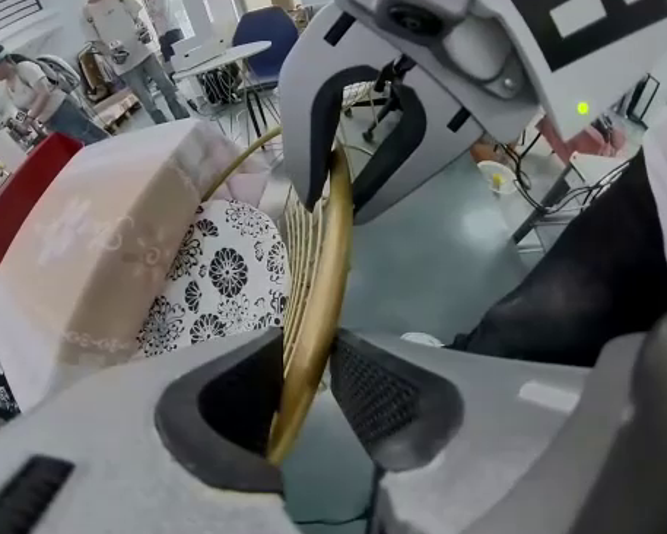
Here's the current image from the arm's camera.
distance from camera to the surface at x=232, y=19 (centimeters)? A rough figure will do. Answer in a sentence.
The camera sees the surface at x=232, y=19 at a depth of 155 cm.
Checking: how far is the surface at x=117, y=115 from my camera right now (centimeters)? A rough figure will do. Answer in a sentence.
The camera sees the surface at x=117, y=115 at a depth of 193 cm.
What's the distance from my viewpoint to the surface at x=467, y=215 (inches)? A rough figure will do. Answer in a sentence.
From where the picture was taken, the surface at x=467, y=215 is about 38 in away.
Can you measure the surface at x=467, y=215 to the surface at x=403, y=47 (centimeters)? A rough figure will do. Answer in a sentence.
A string stretched from the surface at x=467, y=215 to the surface at x=403, y=47 would measure 109 cm.
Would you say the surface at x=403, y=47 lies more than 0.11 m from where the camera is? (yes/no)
No.
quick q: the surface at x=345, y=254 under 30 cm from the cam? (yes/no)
Yes.
